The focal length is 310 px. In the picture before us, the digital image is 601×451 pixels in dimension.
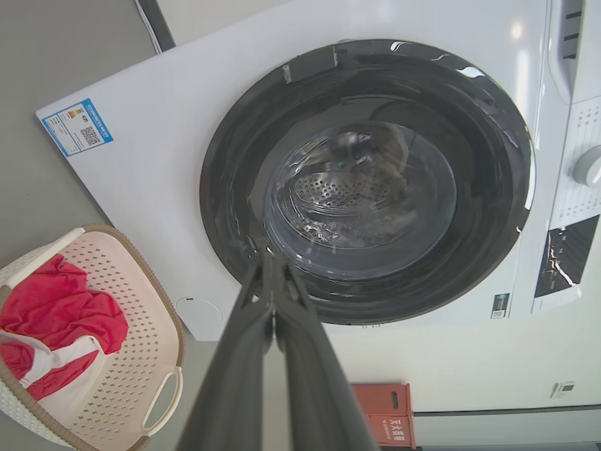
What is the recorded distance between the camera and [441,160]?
1.538 feet

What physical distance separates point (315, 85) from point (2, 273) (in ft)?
1.518

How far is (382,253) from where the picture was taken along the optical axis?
1.978ft

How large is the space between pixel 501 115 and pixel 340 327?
476 millimetres

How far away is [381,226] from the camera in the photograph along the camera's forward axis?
581 mm

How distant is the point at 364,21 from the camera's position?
38.9 centimetres

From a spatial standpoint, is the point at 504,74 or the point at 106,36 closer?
the point at 504,74

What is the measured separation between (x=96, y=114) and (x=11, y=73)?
0.572 feet

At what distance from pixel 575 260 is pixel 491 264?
7.90 inches

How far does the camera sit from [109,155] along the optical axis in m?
0.527

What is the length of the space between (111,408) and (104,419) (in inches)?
0.80

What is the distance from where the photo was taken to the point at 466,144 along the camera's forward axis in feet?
1.453

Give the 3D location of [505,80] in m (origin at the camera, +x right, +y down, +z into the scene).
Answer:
(0.273, -0.194, 0.429)

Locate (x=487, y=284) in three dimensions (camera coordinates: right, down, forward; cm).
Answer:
(35.7, 11.4, 60.7)

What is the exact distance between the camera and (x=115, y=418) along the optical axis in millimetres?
444

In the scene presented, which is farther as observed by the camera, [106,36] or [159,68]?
[106,36]

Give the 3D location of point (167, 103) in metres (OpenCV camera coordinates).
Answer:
(-0.208, -0.190, 0.468)

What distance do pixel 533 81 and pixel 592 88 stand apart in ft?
0.286

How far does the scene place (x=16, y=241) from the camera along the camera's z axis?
17.20 inches

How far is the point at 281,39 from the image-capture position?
1.344 feet

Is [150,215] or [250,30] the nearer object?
[250,30]
